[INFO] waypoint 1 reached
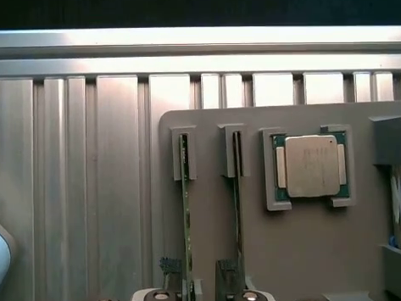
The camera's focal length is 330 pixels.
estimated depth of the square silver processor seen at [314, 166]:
24 centimetres.
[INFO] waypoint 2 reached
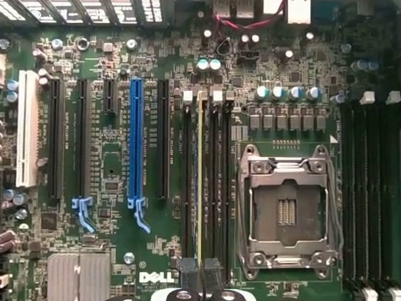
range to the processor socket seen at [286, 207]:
26 centimetres.
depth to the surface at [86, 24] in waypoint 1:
107 centimetres.
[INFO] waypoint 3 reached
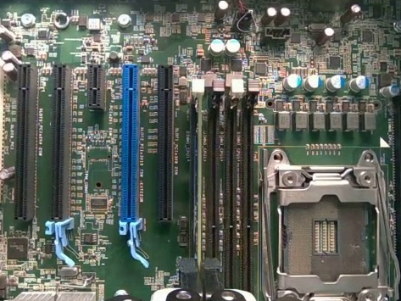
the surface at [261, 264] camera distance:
20 centimetres.
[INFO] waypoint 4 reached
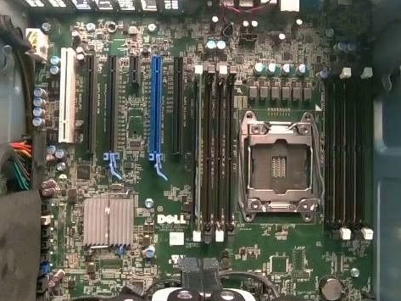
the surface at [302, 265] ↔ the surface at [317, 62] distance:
20 centimetres.
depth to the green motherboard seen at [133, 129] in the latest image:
31 centimetres.
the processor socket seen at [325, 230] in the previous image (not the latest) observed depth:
21 centimetres.
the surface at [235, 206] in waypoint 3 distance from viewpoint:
20 centimetres.
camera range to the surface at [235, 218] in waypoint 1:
25 centimetres.
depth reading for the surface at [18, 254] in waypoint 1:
24 centimetres.
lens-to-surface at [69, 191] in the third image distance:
20 centimetres.
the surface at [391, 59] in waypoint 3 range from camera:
21 centimetres.
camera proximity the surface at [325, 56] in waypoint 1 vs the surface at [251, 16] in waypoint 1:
The surface at [325, 56] in waypoint 1.
